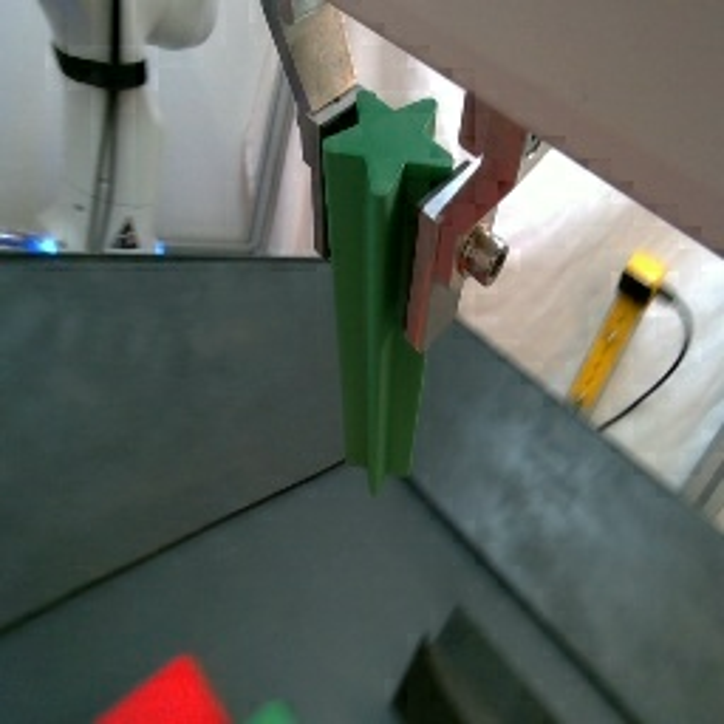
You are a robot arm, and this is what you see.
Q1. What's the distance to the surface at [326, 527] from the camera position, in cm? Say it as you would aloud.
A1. Fifty-two centimetres.

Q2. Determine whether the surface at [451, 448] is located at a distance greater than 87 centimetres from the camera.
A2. No.

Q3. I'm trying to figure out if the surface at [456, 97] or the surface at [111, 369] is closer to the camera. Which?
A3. The surface at [111, 369].

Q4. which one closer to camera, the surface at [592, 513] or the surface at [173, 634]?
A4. The surface at [173, 634].

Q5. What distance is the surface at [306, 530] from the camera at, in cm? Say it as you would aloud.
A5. Fifty centimetres.

